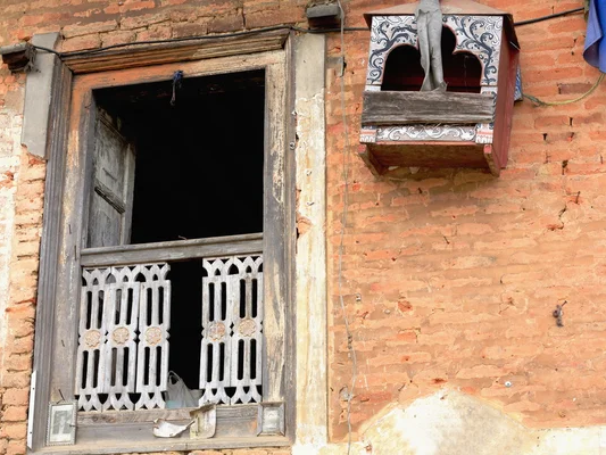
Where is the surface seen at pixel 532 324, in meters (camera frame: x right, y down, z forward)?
(1.22, 0.51, 6.58)

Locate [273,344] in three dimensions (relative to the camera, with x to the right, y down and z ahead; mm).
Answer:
(-165, 652, 6953)

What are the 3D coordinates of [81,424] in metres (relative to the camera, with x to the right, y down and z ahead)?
(-1.27, 1.13, 7.12)

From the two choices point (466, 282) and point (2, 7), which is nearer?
point (466, 282)

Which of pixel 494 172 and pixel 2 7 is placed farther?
pixel 2 7

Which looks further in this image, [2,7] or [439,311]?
[2,7]

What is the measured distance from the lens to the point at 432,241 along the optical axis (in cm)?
688

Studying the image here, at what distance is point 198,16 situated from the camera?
7.77 meters

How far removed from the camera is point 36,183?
7.58 m

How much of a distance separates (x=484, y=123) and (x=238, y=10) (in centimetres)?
202

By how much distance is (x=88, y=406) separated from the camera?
7152 mm

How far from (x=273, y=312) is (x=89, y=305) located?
1.25m

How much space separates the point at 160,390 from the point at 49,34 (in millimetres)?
2474

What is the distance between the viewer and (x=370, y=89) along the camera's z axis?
6.73 meters

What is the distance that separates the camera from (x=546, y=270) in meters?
6.67

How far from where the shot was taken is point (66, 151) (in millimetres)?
7718

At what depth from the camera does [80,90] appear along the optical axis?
788cm

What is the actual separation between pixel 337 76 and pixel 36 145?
1908mm

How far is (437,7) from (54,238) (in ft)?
8.75

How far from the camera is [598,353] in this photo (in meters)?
6.45

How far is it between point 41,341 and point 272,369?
1.40 m
